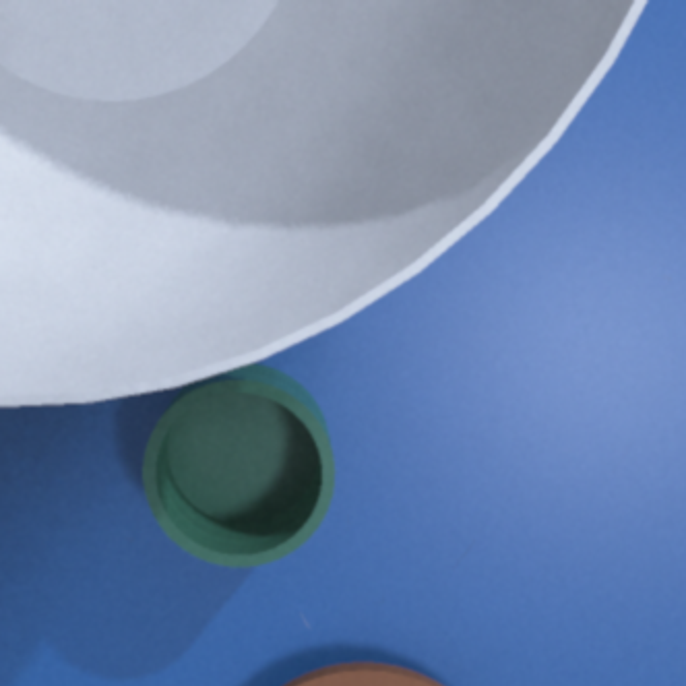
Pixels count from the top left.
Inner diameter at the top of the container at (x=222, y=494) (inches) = 1.6
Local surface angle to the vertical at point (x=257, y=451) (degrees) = 90
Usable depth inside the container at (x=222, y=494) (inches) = 1.0
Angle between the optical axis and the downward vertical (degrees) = 8
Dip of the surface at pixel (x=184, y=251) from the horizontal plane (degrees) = 59
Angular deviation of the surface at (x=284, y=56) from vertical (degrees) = 46
